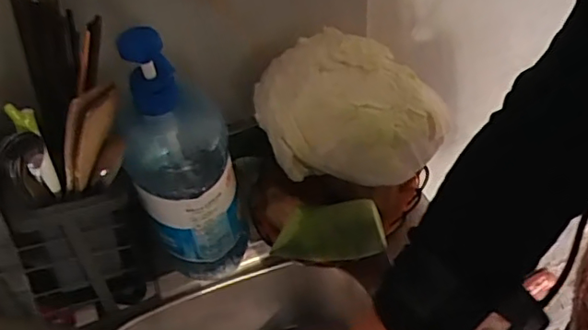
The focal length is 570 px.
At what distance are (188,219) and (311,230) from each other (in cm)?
11.6

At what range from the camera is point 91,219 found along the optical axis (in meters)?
0.475

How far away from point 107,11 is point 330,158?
25.3cm

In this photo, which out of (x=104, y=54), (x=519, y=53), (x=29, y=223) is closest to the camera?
(x=29, y=223)

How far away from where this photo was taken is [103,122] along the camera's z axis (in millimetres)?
445

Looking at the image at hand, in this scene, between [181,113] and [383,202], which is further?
[383,202]

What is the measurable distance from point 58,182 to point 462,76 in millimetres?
532

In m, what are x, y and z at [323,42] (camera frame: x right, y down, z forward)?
(0.029, -0.124, 0.583)

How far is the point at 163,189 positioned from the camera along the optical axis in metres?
0.492

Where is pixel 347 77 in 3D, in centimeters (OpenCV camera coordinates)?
(5.2, -8.4, 55.4)

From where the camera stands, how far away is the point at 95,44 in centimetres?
44.8

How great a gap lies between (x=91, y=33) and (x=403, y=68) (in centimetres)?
29.7

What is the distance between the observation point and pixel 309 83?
547mm

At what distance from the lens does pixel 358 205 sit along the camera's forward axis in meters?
0.551

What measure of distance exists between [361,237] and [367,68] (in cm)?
16.2

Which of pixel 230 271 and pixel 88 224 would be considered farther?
pixel 230 271

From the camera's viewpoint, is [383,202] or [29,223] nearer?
[29,223]

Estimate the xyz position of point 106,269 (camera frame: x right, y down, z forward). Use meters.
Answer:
(-0.176, 0.098, 0.540)

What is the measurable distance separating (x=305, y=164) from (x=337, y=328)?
24.3cm

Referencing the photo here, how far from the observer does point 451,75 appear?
766mm

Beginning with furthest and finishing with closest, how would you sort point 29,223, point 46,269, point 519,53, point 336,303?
point 519,53 > point 336,303 > point 46,269 > point 29,223

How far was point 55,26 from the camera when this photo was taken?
17.16 inches

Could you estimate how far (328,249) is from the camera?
547mm
